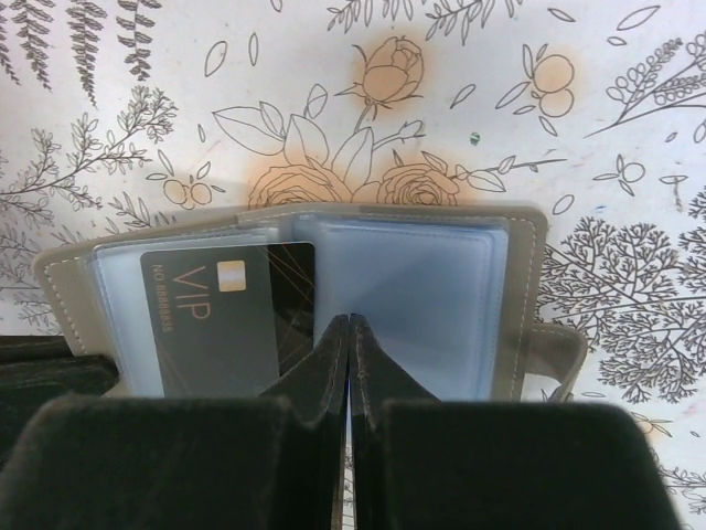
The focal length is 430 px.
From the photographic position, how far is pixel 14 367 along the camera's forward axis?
12.4 centimetres

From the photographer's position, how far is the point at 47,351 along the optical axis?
0.135m

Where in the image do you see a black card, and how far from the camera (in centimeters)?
(211, 320), 14.5 centimeters

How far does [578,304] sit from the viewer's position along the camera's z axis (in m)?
0.144

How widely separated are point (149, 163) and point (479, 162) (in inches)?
4.53

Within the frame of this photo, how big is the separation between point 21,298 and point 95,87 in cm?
11.5

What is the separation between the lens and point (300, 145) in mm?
141

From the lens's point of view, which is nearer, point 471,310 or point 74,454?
point 74,454

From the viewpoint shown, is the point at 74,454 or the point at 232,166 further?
the point at 232,166

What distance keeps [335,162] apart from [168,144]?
0.200ft

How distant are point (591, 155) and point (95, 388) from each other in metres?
0.170

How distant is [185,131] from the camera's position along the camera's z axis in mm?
148

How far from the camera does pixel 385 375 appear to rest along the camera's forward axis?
0.304 feet

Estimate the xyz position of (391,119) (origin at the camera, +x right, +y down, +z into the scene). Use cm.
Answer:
(1.1, -4.6, 13.2)

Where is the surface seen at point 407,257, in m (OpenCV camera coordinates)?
(0.017, -0.004, 0.136)

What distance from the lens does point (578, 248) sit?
0.136 metres

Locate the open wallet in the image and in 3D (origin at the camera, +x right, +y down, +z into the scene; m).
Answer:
[441,287], at (0.028, 0.006, 0.138)

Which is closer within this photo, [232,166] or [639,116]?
[639,116]

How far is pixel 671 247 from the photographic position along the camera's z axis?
0.130m
